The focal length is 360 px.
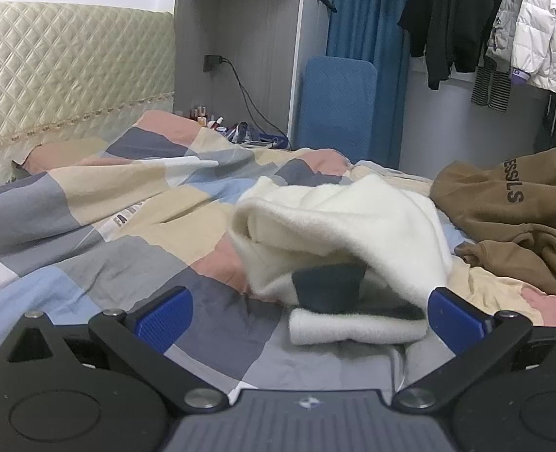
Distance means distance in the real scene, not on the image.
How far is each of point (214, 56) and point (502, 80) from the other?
163.1cm

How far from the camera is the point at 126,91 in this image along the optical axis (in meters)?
1.143

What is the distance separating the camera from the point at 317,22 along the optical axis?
6.051ft

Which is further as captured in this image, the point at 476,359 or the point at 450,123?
the point at 450,123

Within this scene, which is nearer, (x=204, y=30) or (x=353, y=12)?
(x=204, y=30)

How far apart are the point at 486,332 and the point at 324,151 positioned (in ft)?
3.512

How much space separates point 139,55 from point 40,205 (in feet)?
2.924

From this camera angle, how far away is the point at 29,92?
0.764 meters

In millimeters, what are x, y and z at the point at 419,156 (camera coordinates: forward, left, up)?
(2424, -1014, 498)

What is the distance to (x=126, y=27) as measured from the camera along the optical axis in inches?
41.31

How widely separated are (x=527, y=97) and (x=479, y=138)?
0.473m

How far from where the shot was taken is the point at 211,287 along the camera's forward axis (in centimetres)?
51.4

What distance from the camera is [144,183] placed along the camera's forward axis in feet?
2.335

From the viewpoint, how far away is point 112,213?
0.626 meters

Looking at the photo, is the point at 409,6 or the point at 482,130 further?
the point at 482,130

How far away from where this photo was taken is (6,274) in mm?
423

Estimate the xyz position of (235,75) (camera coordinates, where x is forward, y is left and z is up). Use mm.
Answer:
(1749, 230, 771)

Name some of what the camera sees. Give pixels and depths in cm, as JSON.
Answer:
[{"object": "bed", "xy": [70, 241], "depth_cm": 52.8}, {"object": "white fleece garment", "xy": [351, 236], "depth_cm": 37.9}, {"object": "brown hoodie", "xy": [521, 222], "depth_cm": 63.7}]
